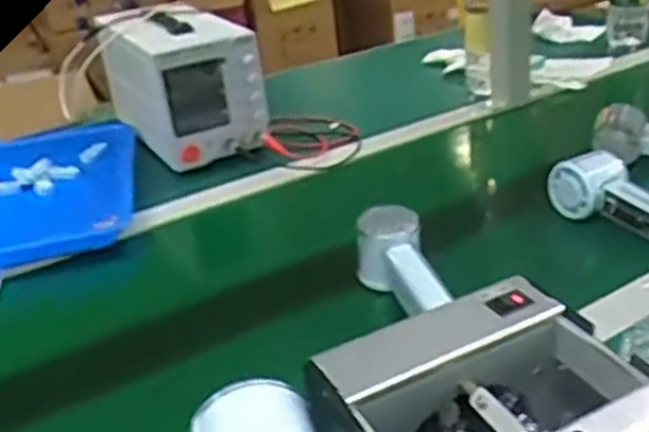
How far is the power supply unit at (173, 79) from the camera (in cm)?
99.2
